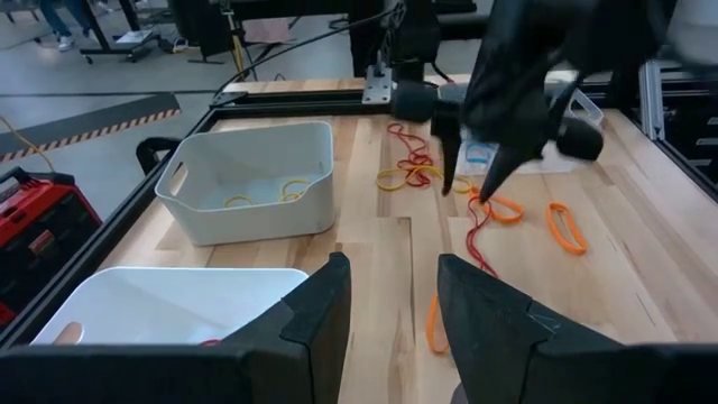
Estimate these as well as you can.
Q1. How much distance separates the camera from the point at column 597, row 239?
A1. Close to 15.6 inches.

Q2. Ranking the point at column 172, row 23 and the point at column 28, row 226 by distance from the camera, which comes out farther?
A2. The point at column 172, row 23 is deeper.

Q3. Between the point at column 610, row 328 and the point at column 296, row 98, how much farther out is the latter?
A3. Looks like 15.4 inches.

Q4. Which lies at the greater depth: the point at column 102, row 299 or the point at column 25, row 124?
A4. My answer is the point at column 25, row 124.

Q5. How far is the point at column 610, row 328 from the point at column 25, row 124?
A5. Estimated: 151.9 inches.

